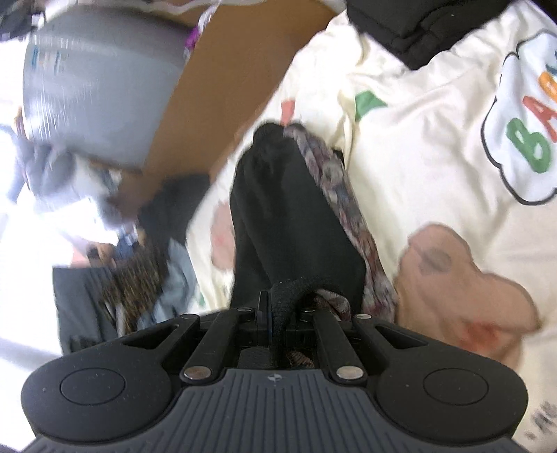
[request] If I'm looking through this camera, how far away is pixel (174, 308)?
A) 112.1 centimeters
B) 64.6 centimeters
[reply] B)
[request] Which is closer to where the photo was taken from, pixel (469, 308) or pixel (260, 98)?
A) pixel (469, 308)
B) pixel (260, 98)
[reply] A)
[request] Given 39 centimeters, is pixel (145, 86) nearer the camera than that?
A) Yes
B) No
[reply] B)
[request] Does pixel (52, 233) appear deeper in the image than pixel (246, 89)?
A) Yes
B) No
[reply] A)
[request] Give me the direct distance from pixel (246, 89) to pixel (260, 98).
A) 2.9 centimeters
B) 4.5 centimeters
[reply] B)
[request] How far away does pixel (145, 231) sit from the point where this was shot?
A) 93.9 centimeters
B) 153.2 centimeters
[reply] A)
